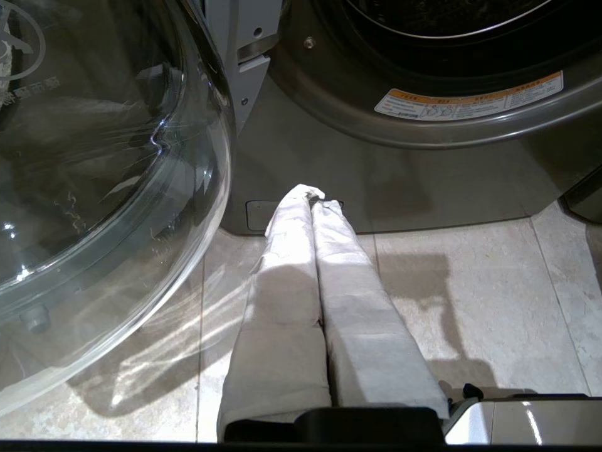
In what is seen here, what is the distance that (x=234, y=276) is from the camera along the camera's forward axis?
0.756 m

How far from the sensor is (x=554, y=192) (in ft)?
2.502

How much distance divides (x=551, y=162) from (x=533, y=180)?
52 millimetres

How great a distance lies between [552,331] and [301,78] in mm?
648

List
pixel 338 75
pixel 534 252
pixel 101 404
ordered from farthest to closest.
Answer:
pixel 534 252
pixel 101 404
pixel 338 75

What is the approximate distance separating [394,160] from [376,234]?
25.3 centimetres

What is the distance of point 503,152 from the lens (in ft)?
2.002

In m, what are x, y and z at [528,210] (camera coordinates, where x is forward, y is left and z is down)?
(0.813, -0.433, -0.030)

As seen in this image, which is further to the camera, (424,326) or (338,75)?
(424,326)

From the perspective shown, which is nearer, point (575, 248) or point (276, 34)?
point (276, 34)

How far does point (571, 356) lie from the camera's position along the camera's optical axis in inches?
29.32

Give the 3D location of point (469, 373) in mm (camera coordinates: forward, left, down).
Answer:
(716, -286, 252)

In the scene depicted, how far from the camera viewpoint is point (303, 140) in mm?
533

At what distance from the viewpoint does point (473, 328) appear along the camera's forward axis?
752 mm

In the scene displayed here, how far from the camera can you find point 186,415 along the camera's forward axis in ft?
2.107

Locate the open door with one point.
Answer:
(28, 188)

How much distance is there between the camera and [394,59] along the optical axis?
1.602 ft

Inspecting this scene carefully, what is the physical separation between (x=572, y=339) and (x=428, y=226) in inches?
12.46
